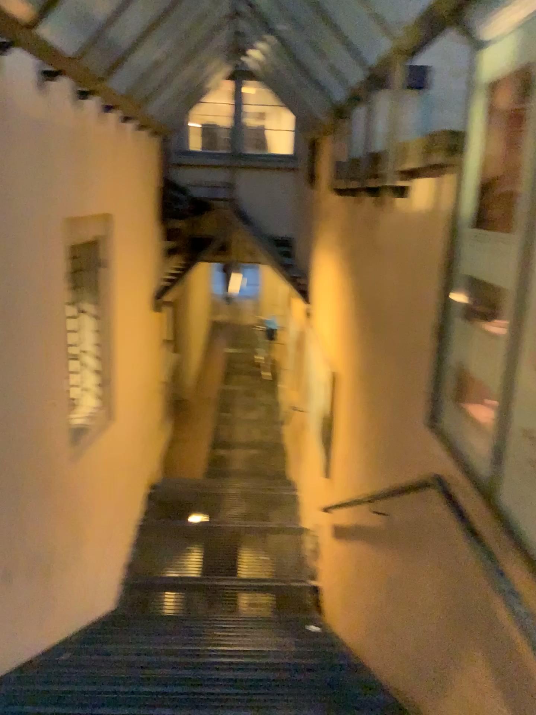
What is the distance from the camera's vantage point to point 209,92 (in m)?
4.22

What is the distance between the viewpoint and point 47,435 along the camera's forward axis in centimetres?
358

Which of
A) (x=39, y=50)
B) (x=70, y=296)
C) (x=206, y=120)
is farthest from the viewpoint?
(x=70, y=296)

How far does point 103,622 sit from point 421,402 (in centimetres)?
281

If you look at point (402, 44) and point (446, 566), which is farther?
point (402, 44)

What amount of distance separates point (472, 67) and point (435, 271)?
0.65 meters

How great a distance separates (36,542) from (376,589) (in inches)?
77.6

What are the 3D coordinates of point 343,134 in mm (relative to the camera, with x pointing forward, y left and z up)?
(4633, -596, 1680)

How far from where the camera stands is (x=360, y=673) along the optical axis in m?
2.69

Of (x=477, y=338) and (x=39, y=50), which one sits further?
(x=39, y=50)

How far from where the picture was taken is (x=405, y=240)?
7.82 feet

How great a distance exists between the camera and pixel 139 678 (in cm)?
260

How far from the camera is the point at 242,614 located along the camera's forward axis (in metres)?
4.32

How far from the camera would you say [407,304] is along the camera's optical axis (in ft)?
7.75

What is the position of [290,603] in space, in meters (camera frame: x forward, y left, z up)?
(4.72, -0.19, -2.01)

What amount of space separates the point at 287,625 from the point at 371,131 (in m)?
3.56

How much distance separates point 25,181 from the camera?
10.0 feet

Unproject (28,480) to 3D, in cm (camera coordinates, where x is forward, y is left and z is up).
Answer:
(326, 131, -72)

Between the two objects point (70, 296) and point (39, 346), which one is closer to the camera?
point (39, 346)

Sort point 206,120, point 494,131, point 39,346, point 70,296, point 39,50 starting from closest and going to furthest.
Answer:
point 494,131
point 39,50
point 39,346
point 206,120
point 70,296

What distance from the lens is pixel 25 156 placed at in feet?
9.98

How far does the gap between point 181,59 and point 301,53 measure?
927 mm

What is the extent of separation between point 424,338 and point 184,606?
3203 mm
